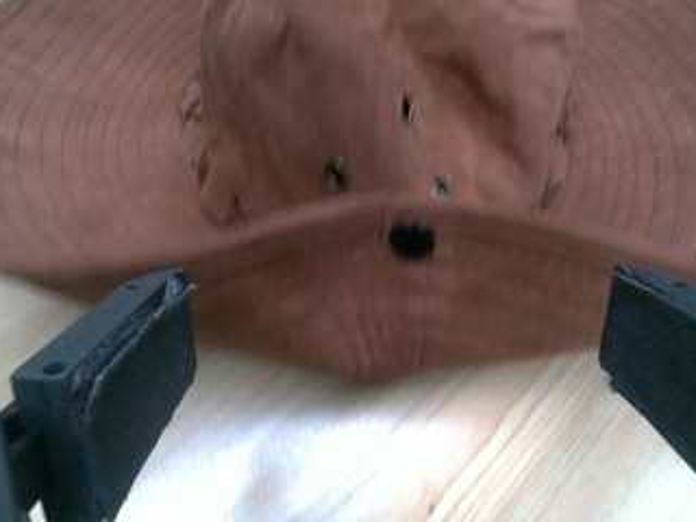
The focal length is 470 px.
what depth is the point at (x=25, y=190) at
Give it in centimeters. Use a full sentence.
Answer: The point at (x=25, y=190) has a depth from the camera of 17.8 centimeters.
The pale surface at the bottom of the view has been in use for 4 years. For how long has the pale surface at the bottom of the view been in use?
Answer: The pale surface has been in use for 4 years.
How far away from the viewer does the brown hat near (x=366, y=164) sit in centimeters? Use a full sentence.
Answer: Looking through the camera, the brown hat near (x=366, y=164) is about 14.8 centimeters away.
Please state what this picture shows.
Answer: The picture shows a brown brimmed hat on a pale wooden surface, viewed from between two black gripper fingers.
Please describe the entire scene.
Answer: A reddish-brown fabric hat with a broad, stitched brim rests on a light wooden surface. Two black gripper fingers are visible at the left and right edges of the view. A bright patch of light falls on the wood in the foreground.
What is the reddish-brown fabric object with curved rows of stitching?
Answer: A wide-brimmed hat.
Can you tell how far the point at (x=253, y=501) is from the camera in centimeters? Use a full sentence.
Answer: The image puts the point at (x=253, y=501) at a depth of 13.9 centimeters.
